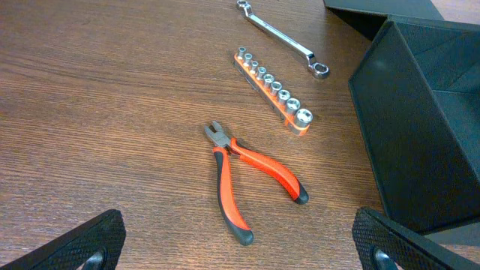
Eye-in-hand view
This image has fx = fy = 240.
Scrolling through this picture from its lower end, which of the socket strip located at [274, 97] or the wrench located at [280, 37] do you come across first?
the socket strip
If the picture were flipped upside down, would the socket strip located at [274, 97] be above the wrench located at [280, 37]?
yes
